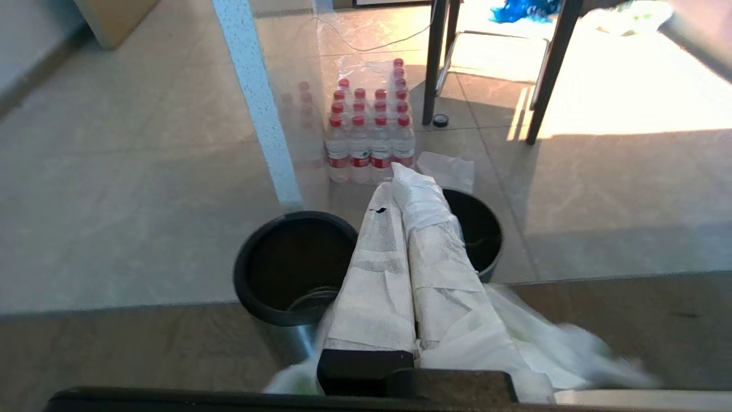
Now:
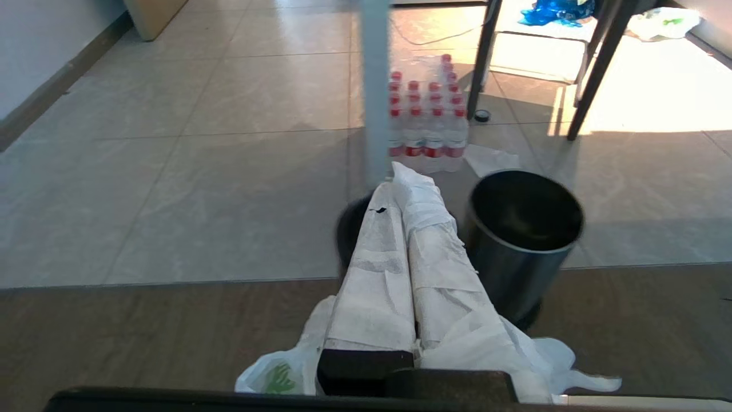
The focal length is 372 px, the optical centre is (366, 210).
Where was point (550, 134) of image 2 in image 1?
[509, 138]
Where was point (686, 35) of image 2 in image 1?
[659, 30]
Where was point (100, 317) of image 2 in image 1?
[24, 348]
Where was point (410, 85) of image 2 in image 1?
[356, 93]
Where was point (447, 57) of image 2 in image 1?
[399, 61]
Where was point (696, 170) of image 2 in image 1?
[657, 173]
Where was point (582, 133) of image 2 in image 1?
[541, 136]
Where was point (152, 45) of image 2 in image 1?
[112, 54]
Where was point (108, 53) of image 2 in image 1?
[67, 63]
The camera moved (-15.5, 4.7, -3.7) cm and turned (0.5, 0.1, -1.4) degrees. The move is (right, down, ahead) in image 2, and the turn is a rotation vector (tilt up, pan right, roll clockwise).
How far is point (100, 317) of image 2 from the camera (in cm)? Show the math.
Same point in image 1: (24, 348)
Lens distortion: small
Without the rotation = (24, 348) rotated by (-0.5, -0.1, 1.4) degrees = (18, 343)
Disparity in x = 18 - 100 = -82 px
Pixels from centre = 18 - 366 = -348 px
Depth = (focal length * move right - pixels from centre * move ahead) / disparity = (372 * (-15.5) - (-348) * (-3.7)) / (-82) = (-5766 - 1287.6) / (-82) = -7053.6 / (-82) = 86.0 cm
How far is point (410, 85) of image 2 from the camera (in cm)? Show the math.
Same point in image 1: (356, 93)
Lens distortion: small
Without the rotation = (356, 93) rotated by (-0.5, -0.1, 1.4) degrees = (358, 96)
Disparity in x = 358 - 410 = -52 px
Pixels from centre = 358 - 366 = -8 px
Depth = (focal length * move right - pixels from centre * move ahead) / disparity = (372 * (-15.5) - (-8) * (-3.7)) / (-52) = (-5766 - 29.6) / (-52) = -5795.6 / (-52) = 111.5 cm
